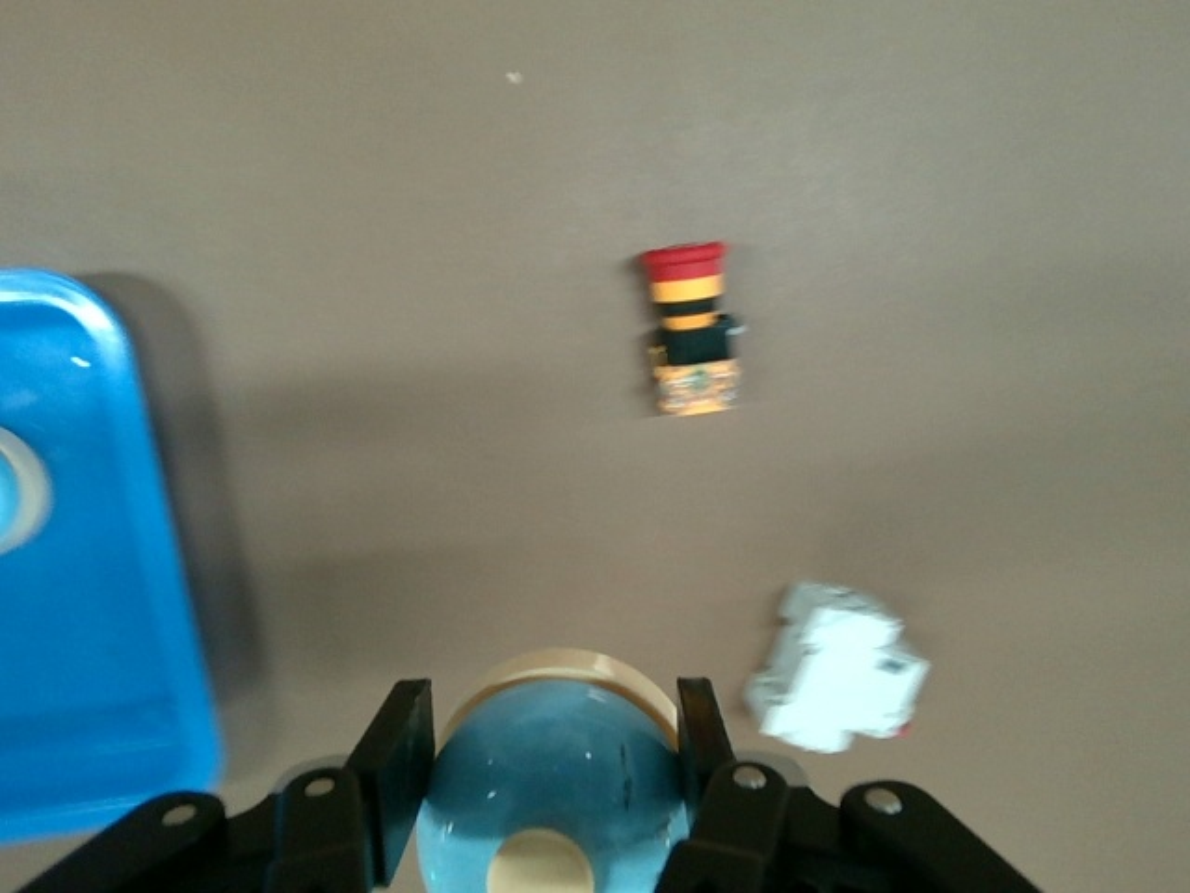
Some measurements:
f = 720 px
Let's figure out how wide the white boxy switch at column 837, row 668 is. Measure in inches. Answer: about 3.0 inches
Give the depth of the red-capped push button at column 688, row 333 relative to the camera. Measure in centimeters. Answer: about 32.7 centimeters
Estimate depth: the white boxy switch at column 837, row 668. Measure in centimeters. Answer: about 36.1 centimeters
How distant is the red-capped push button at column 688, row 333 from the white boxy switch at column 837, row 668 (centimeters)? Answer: about 18.4 centimeters
